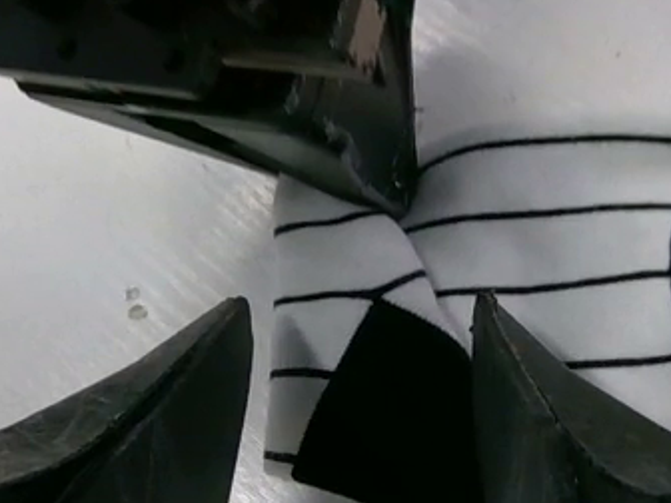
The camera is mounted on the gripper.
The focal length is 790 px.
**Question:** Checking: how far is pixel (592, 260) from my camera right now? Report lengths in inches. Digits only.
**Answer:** 7.2

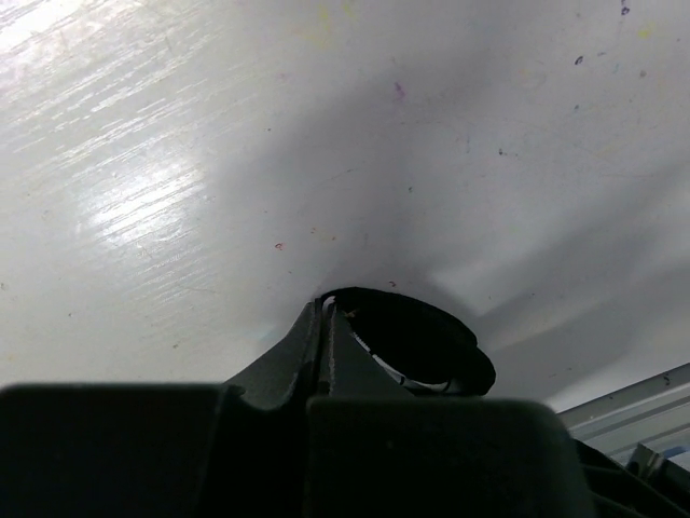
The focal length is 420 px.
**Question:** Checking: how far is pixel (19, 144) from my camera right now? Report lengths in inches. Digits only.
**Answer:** 4.2

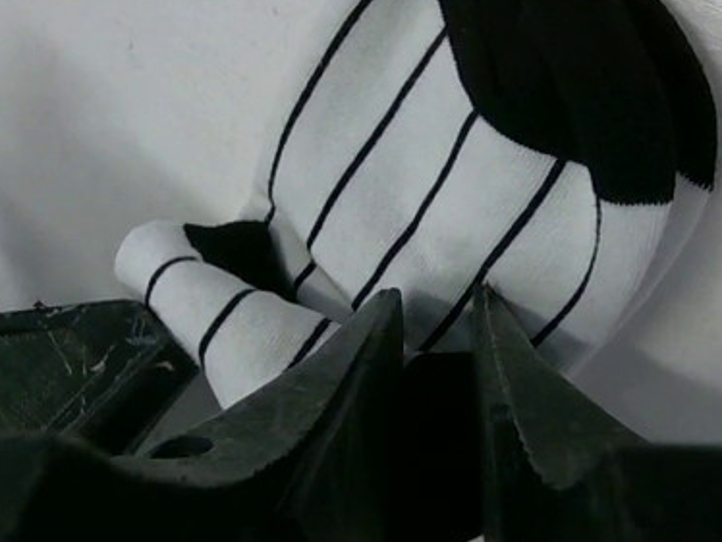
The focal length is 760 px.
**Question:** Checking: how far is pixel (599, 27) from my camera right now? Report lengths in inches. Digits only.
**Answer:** 3.8

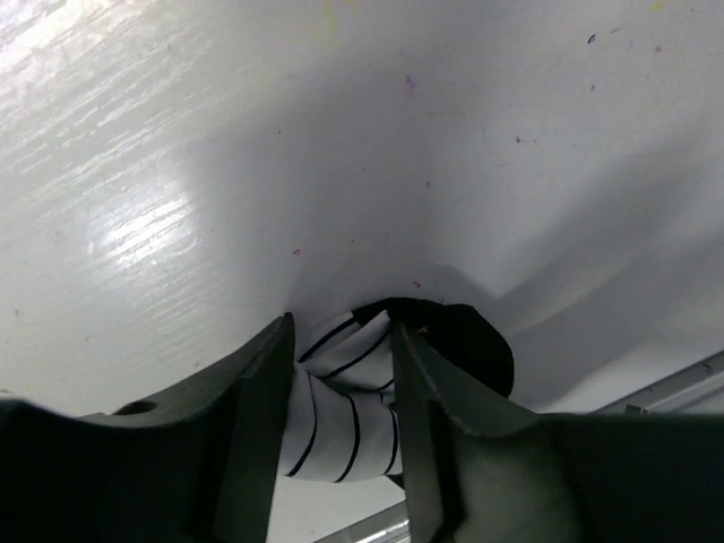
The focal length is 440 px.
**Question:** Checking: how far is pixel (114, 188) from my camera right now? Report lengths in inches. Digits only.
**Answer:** 4.6

